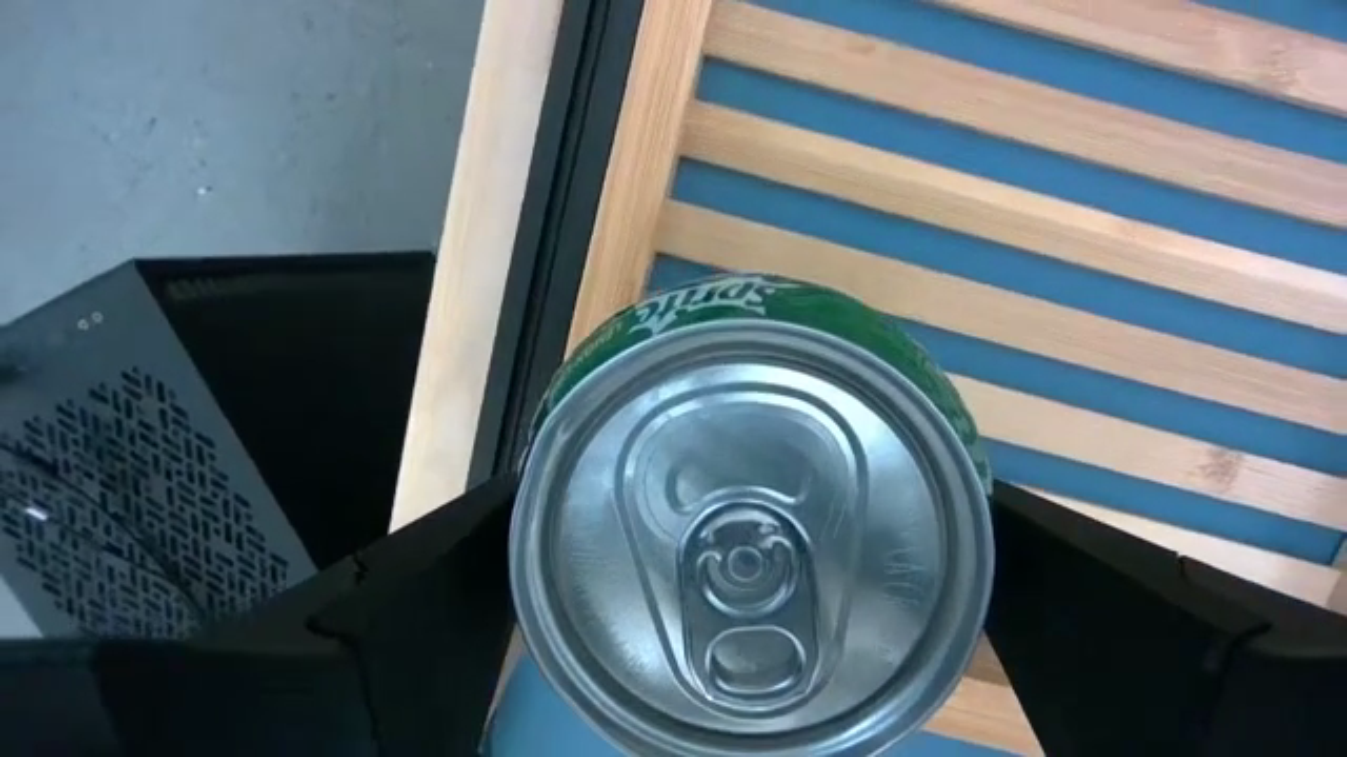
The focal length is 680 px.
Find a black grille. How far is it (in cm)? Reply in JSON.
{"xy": [148, 556], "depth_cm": 49.9}
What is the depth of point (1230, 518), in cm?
18.8
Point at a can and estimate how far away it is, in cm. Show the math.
Pixel: (750, 528)
Endpoints: (514, 515), (988, 515)
Apparent span = 988 − 514 = 474 px
Actual span ≈ 5.5 cm
Depth = focal length × actual span / apparent span = 680 × 5.5 / 474 = 7.9 cm
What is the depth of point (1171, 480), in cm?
18.7
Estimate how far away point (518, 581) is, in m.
0.081
